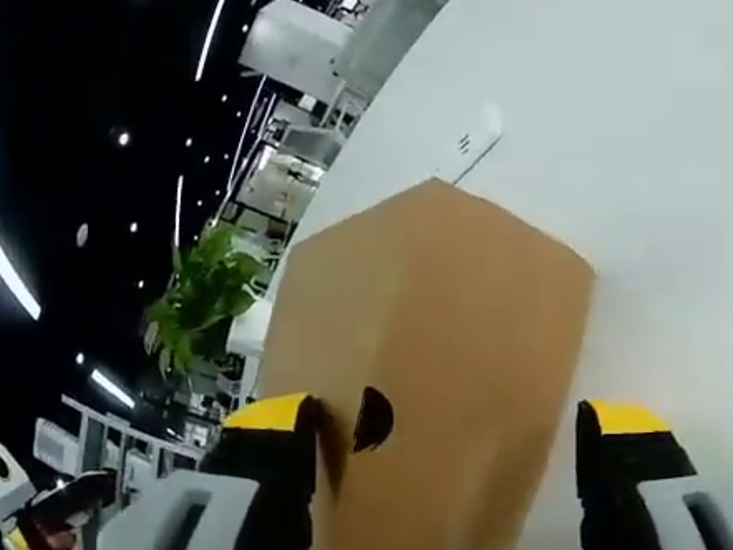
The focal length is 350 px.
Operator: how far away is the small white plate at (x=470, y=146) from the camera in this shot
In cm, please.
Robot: From the lens, the small white plate at (x=470, y=146) is about 28 centimetres away.
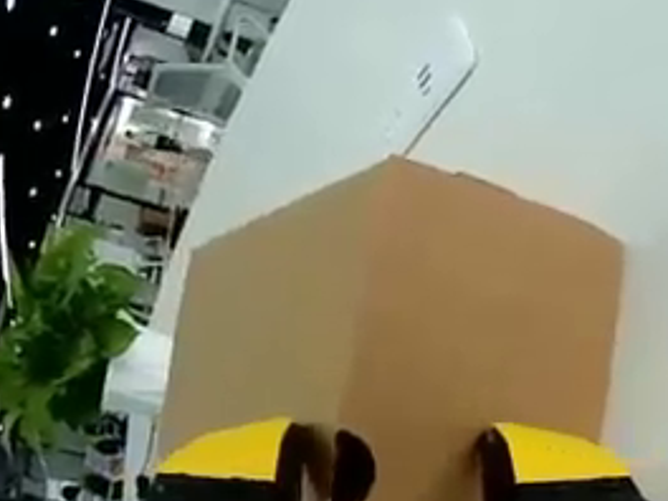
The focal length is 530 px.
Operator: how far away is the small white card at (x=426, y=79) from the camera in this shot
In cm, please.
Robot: From the lens, the small white card at (x=426, y=79) is about 32 centimetres away.
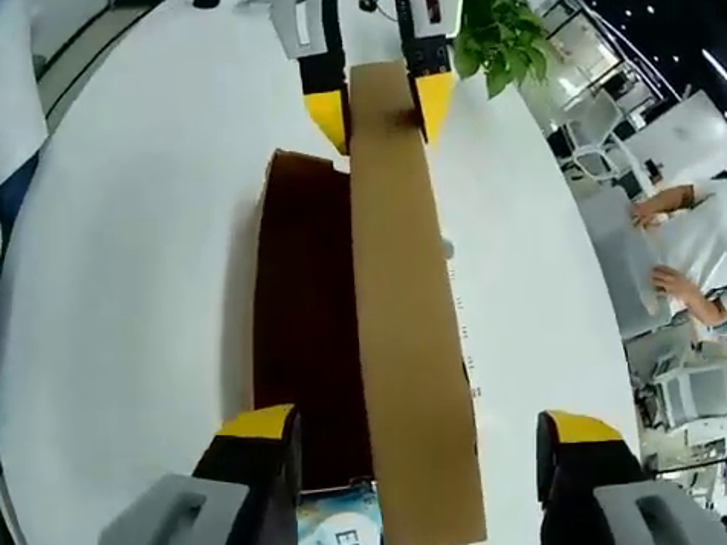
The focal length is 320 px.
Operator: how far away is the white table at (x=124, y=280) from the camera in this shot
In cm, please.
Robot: From the lens, the white table at (x=124, y=280) is about 26 centimetres away.
